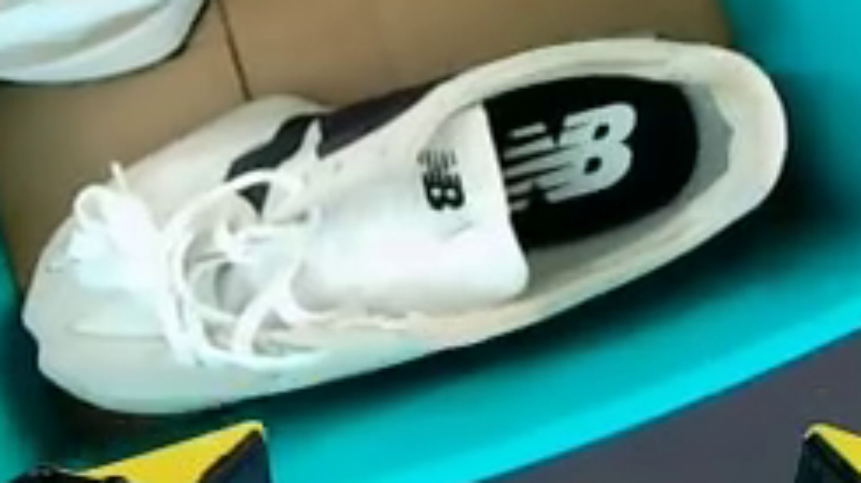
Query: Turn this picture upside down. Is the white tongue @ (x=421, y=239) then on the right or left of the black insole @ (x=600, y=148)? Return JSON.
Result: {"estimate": "right"}
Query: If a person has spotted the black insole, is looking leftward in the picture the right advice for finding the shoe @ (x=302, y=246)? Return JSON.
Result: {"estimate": "yes"}
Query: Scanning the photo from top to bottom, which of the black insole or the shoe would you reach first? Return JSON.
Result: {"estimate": "the black insole"}
